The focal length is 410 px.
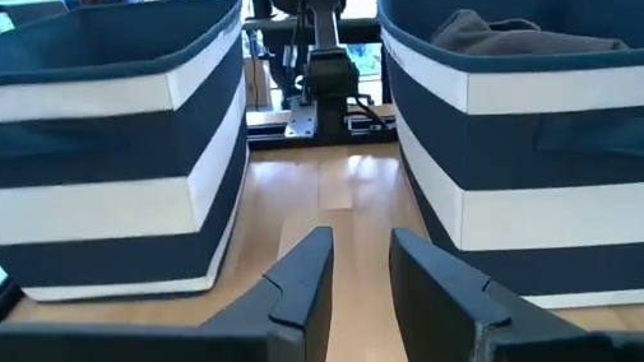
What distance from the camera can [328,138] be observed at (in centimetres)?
76.0

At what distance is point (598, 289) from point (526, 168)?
17.5cm

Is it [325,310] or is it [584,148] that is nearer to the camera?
[325,310]

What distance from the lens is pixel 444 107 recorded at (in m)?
0.298

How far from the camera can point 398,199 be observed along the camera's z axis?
1.978 ft

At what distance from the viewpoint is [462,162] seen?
302mm

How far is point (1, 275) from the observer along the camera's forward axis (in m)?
0.478

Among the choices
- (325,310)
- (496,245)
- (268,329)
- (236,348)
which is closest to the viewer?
(236,348)

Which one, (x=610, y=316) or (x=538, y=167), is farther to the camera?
(x=610, y=316)

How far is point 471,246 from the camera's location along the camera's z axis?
1.167 ft

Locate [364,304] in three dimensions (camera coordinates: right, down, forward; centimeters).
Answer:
(4.4, 13.0, 43.9)

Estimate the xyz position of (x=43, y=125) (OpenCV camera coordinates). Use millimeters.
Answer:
(-223, -44, 321)

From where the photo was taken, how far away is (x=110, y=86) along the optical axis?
0.304 meters

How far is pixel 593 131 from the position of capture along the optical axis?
277 mm

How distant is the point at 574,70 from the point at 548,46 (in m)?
0.118

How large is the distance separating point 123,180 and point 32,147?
75 mm

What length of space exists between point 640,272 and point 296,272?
415 millimetres

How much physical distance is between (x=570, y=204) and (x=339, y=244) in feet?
0.889

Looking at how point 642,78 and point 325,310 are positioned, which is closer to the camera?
point 325,310

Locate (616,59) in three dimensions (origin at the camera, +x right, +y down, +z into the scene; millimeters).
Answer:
(177, -73, 249)

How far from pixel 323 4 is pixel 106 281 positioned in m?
0.564

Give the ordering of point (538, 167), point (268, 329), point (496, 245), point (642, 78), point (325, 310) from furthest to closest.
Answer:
point (496, 245) → point (538, 167) → point (642, 78) → point (325, 310) → point (268, 329)

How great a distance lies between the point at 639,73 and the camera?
255 millimetres
